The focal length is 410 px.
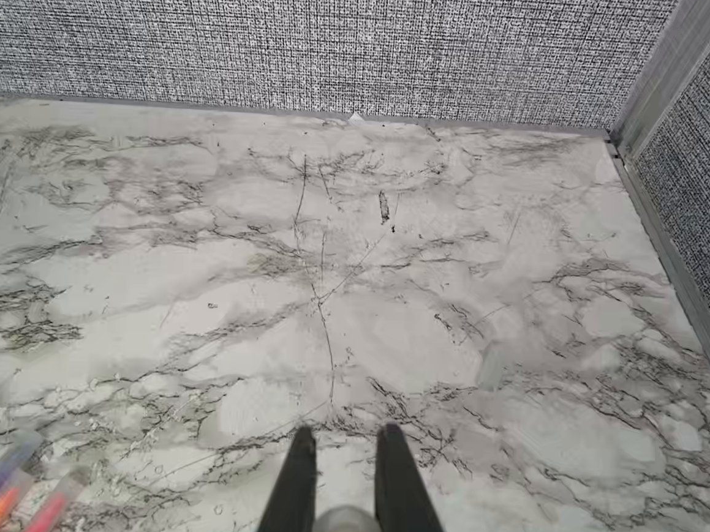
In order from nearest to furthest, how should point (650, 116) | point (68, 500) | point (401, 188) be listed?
point (68, 500) < point (401, 188) < point (650, 116)

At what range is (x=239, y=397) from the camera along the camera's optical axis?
344mm

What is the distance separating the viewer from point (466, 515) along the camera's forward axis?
12.03 inches

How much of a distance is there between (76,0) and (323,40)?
0.322m

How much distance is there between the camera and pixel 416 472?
84mm

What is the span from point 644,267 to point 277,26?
49.7 cm

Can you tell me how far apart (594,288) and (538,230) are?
77 mm

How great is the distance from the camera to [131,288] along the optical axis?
1.297 feet

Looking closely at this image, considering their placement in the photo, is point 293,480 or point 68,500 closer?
point 293,480

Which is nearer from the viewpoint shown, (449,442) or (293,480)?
(293,480)

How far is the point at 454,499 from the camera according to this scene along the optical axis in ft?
1.020

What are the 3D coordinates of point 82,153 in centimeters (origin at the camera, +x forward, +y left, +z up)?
(49.5, 33.7, 13.1)

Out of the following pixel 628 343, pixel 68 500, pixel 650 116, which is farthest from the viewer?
pixel 650 116

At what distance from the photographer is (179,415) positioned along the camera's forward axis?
1.101 ft

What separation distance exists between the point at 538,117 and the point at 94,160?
1.923 feet

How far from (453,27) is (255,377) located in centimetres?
44.0

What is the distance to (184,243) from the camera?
1.395 feet

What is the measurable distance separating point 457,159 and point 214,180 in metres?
0.297

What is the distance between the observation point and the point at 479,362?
0.365 meters

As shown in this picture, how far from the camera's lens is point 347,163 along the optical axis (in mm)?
496

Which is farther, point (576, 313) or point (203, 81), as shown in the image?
point (203, 81)

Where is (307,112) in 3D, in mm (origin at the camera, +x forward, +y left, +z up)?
(550, 67, 200)

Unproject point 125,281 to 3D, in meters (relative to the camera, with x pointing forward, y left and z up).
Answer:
(0.398, 0.222, -0.012)
